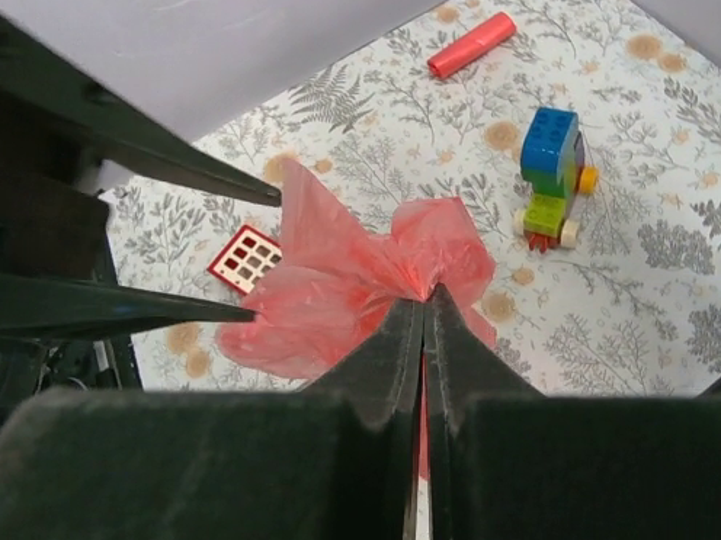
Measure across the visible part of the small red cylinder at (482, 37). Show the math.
Physical span ~ 12.0 cm
Opposite edges: (432, 71), (511, 19)
Span in the image = sqrt((511 - 432)**2 + (71 - 19)**2) = 95 px
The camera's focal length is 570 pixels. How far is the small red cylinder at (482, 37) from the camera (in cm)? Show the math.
Depth = focal length * physical span / span in the image = 570 * 12.0 / 95 = 72.0 cm
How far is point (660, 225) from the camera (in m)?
0.548
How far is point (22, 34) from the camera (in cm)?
18.0
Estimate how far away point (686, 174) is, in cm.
56.9
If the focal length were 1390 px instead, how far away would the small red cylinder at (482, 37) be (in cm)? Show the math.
Depth = focal length * physical span / span in the image = 1390 * 12.0 / 95 = 175.6 cm
